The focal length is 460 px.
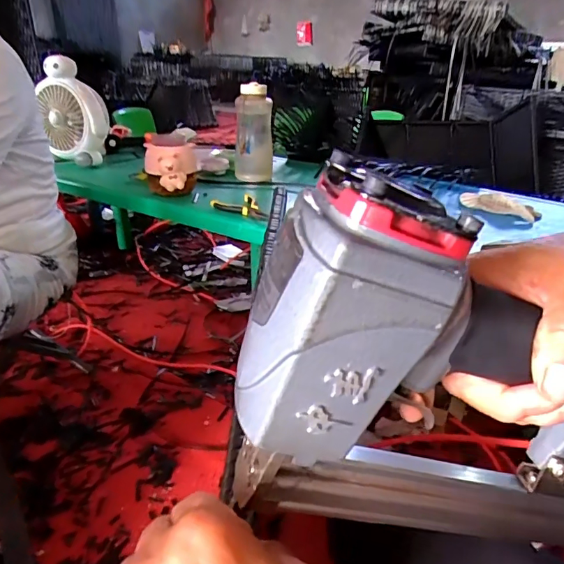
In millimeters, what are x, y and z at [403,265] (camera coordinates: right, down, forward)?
(37, -5, 139)

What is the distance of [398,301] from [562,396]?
89 mm

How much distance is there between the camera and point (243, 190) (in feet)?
4.138

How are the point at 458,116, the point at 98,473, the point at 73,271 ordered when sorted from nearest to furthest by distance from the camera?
the point at 98,473
the point at 73,271
the point at 458,116

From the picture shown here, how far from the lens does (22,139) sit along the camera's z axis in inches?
36.86

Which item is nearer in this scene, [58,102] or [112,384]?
[112,384]

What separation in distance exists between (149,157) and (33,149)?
0.825 feet

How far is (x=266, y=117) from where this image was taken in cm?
130.2

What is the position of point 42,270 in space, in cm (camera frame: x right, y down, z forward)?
(-53.7, -2.6, 103.2)

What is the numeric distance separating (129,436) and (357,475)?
1018 mm

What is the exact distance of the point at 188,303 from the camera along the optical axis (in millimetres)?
1752

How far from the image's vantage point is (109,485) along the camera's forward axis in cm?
97.6

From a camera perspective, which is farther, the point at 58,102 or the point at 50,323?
the point at 50,323

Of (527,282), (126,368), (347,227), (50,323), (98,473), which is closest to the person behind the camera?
(347,227)

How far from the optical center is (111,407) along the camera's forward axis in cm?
119.7

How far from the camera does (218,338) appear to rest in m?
1.489

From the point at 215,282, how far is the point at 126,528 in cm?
113.2

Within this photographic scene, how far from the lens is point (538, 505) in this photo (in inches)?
9.72

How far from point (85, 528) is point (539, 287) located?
98.0 cm

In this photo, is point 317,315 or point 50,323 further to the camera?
point 50,323

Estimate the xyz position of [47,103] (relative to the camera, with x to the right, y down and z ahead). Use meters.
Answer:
(-0.723, -0.551, 1.418)

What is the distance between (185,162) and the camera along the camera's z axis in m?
1.126
